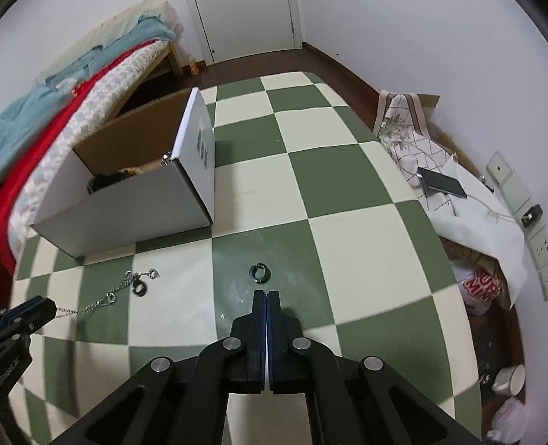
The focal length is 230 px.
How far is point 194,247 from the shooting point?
0.572 ft

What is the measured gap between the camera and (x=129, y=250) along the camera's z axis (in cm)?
18.0

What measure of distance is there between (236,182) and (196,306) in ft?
0.374

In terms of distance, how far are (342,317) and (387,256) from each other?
57mm

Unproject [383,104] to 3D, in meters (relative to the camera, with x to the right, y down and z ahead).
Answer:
(0.321, -0.349, 0.555)

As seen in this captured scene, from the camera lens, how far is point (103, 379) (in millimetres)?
115

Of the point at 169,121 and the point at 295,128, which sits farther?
the point at 295,128

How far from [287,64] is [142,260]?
1902mm

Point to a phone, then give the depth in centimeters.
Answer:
[442, 182], 48.1 centimeters

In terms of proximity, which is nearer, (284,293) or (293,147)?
(284,293)

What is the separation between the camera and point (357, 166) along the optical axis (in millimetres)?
204

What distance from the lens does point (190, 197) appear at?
0.152 meters

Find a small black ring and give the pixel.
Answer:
[259, 273]

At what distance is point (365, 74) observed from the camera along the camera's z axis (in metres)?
1.061

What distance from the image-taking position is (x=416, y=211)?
17.1 cm

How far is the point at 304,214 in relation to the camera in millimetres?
180

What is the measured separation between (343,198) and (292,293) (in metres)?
0.089

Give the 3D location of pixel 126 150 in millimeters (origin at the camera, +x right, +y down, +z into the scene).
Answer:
(-175, -90, 224)
